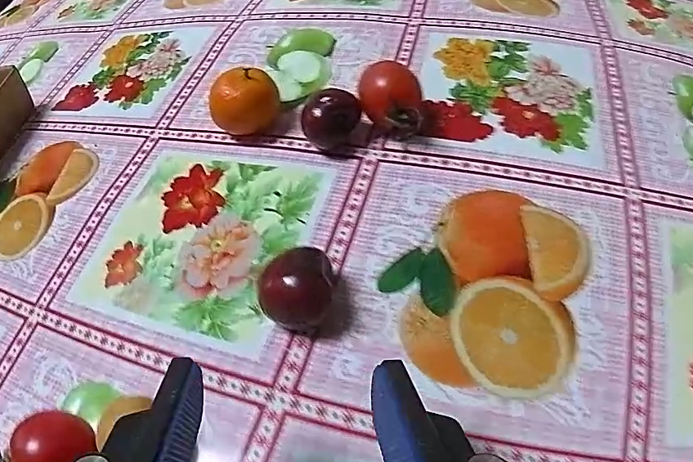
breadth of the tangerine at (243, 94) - 0.03 m
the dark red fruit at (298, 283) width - 0.03 m
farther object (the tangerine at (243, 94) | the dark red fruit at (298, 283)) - the tangerine
